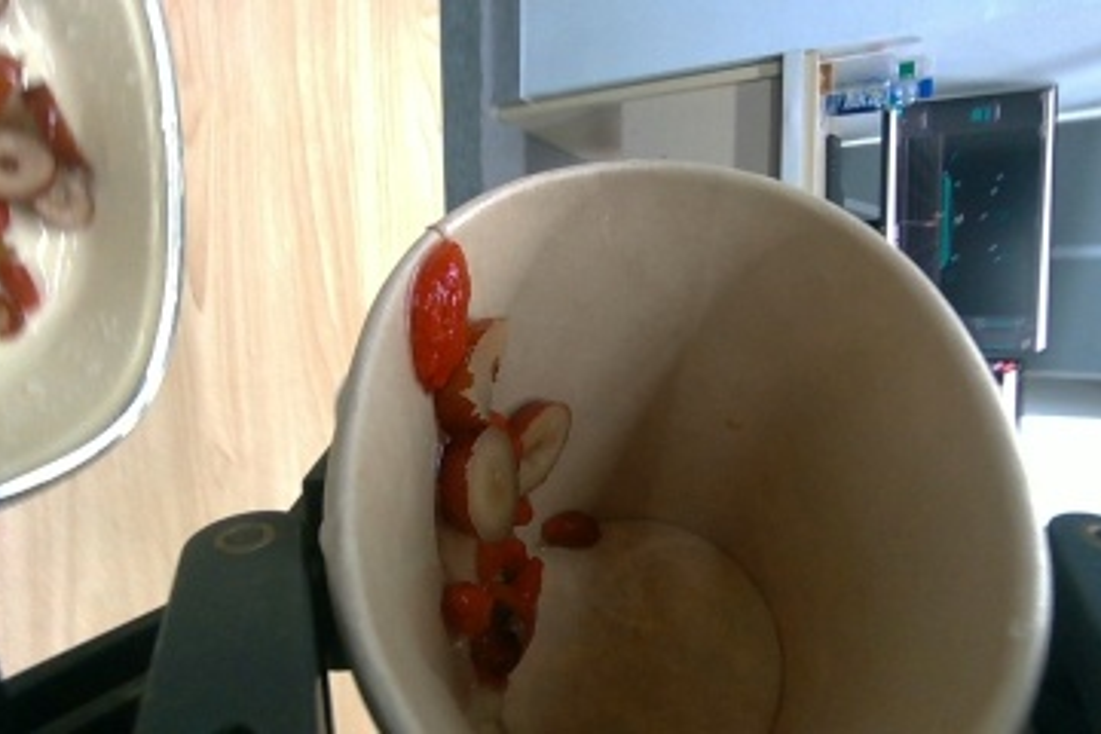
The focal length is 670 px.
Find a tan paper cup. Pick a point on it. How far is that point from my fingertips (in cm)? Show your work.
Where the fingertips would meet: at (631, 405), depth ≈ 11.2 cm
Tan paper cup: at (802, 591), depth ≈ 11.8 cm
Forward = object depth - fingertip depth = 11.8 - 11.2 = 0.6 cm
Right of the fingertips ≈ 3.1 cm
Down from the fingertips ≈ 3.4 cm
Total distance = √(forward² + right² + down²) = √(0.6² + 3.1² + 3.4²) = 4.6 cm
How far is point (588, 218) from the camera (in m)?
0.098
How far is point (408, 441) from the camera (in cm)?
8.3
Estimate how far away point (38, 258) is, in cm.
15.1
